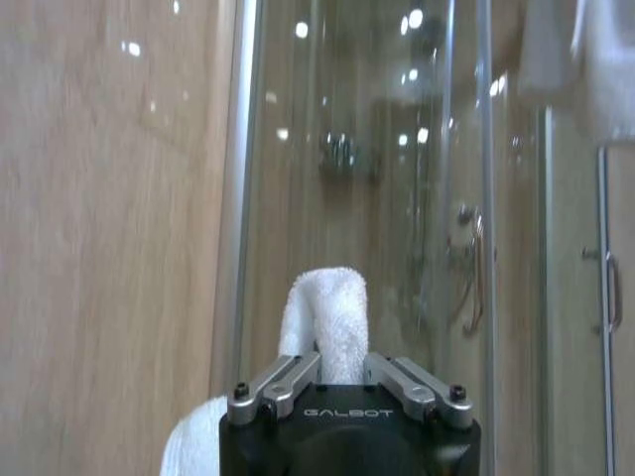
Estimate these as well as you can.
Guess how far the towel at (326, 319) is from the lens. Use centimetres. 19.1 centimetres
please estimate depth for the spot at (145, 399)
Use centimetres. 40.1 centimetres
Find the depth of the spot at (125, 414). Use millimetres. 378 millimetres
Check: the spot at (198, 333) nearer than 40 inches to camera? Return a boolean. true
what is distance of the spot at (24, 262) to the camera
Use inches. 11.8 inches
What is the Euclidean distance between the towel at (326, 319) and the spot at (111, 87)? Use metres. 0.354 metres
